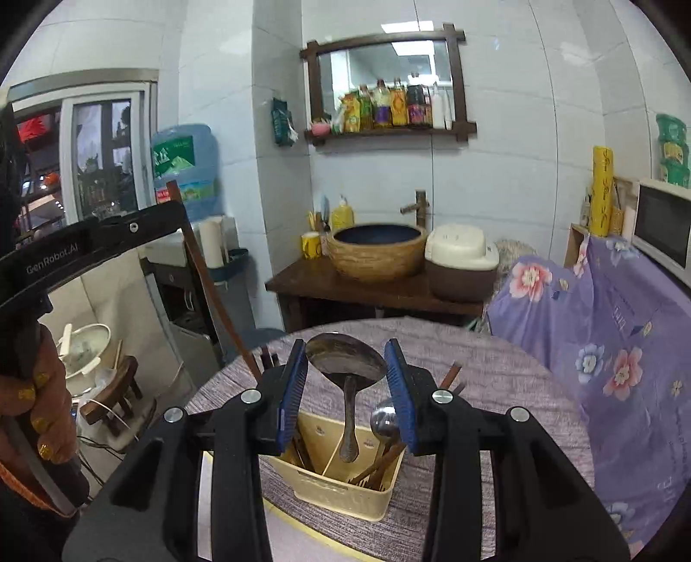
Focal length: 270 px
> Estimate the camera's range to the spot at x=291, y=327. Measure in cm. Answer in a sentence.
The estimated depth of the spot at x=291, y=327 from the camera is 118.1cm.
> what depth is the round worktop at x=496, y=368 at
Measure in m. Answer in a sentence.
Measured from the camera, the round worktop at x=496, y=368 is 0.476m away.
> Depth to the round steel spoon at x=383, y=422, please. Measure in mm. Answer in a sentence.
The camera sees the round steel spoon at x=383, y=422 at a depth of 232mm.
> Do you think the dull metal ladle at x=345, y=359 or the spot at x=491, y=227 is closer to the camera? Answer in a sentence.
Between the dull metal ladle at x=345, y=359 and the spot at x=491, y=227, the one more in the foreground is the dull metal ladle at x=345, y=359.
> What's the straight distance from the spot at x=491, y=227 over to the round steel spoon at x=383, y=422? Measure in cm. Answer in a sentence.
distance from the spot at x=491, y=227 to the round steel spoon at x=383, y=422 is roughly 108.2cm
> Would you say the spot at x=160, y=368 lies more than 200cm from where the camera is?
No
